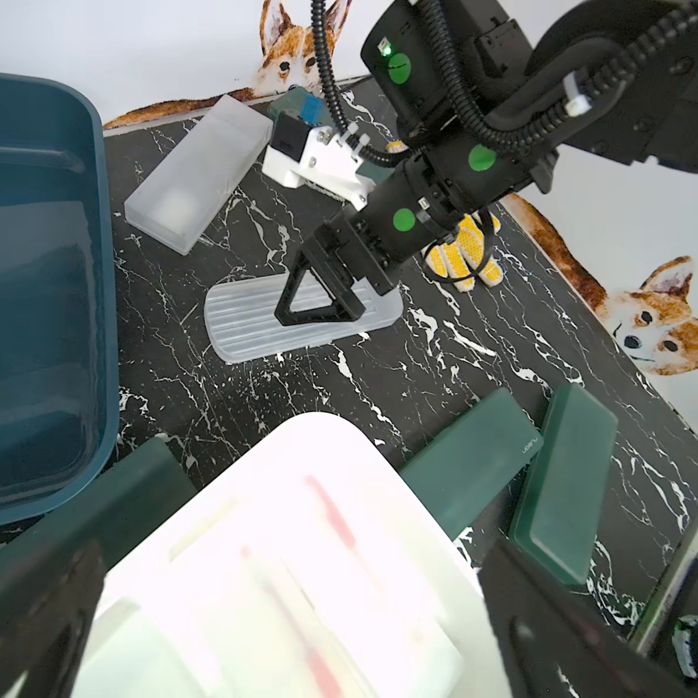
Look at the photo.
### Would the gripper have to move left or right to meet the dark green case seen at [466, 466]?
right

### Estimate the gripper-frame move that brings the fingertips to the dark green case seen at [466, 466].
right by 16.3 centimeters, then down by 18.2 centimeters, then forward by 22.0 centimeters

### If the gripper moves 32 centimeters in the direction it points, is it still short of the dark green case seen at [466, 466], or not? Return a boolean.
false

